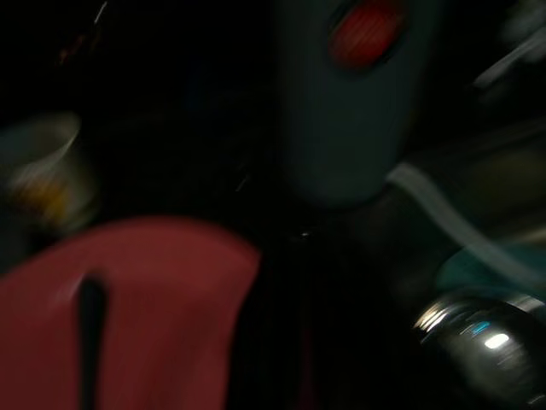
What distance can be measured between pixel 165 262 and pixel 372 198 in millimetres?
217

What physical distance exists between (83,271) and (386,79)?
246 mm

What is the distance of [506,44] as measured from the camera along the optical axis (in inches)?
16.71

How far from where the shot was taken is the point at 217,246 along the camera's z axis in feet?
0.727

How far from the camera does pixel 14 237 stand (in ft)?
1.032

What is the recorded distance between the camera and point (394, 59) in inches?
9.08

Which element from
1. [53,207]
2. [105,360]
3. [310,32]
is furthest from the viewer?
[53,207]

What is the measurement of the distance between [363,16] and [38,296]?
0.266m

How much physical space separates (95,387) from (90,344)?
2.1 cm

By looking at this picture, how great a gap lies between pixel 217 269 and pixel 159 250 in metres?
0.058

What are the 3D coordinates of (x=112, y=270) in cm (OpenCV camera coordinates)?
(-11.0, 4.5, 23.2)

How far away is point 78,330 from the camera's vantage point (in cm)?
20.7

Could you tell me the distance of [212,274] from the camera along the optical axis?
7.62 inches

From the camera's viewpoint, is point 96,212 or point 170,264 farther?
point 96,212

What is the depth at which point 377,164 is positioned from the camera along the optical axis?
318 mm

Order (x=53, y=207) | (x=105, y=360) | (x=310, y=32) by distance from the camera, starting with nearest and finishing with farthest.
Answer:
(x=105, y=360) → (x=310, y=32) → (x=53, y=207)

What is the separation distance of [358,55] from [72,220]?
0.941 feet

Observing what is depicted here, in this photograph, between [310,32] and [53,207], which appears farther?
[53,207]

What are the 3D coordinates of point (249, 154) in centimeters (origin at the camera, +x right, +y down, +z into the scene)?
(-3.2, -5.9, 41.5)

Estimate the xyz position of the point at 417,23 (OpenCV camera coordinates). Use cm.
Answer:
(8.7, -11.1, 21.3)

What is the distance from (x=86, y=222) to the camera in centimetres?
33.6

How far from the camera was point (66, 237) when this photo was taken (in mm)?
332
